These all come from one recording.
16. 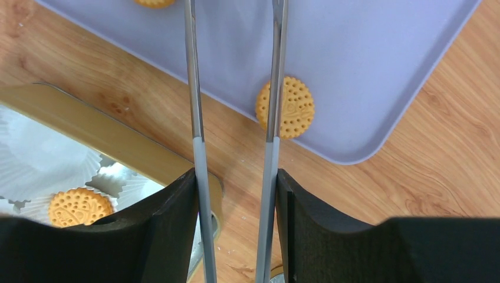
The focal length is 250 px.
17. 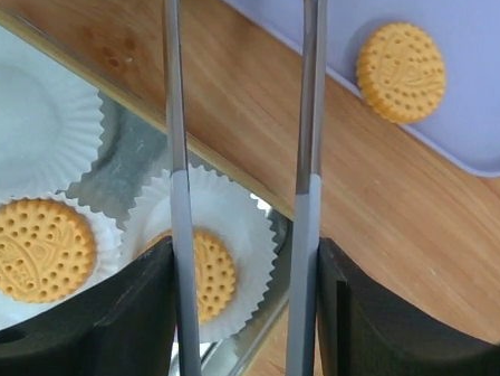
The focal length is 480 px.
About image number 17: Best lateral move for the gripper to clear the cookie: left.
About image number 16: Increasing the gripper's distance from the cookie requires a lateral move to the right.
